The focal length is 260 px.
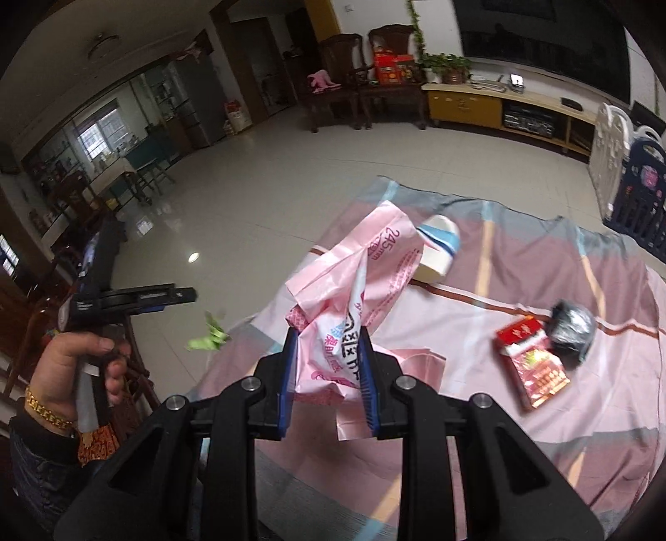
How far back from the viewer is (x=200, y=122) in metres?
3.33

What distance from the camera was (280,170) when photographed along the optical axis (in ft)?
6.35

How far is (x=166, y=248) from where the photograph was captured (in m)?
1.64

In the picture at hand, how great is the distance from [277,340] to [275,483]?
181mm

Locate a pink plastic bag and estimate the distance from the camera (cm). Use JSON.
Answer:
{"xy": [358, 283], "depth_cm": 12.6}

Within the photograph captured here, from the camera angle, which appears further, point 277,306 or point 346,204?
point 346,204

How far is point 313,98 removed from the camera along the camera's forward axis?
2.20 meters

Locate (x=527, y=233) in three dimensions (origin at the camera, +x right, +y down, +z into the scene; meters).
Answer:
(0.314, -0.059, 0.317)

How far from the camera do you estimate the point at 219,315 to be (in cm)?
104.7

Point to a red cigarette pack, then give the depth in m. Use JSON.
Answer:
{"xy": [533, 362], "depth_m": 0.189}

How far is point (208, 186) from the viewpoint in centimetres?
222.5

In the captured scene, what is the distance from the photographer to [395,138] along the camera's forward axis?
182.7 centimetres

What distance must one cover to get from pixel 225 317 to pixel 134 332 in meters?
0.68

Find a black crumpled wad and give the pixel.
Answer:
[570,329]

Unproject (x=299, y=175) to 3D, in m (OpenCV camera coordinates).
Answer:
(-0.220, -0.687, 1.771)

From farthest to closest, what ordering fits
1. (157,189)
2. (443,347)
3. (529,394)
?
1. (157,189)
2. (443,347)
3. (529,394)

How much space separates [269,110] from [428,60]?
128.97 inches

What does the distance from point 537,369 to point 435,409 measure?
225 millimetres

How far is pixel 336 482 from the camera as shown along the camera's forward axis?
0.607 ft

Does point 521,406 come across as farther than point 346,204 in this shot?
No

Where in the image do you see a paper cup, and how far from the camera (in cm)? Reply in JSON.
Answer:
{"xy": [437, 250], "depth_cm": 29.6}
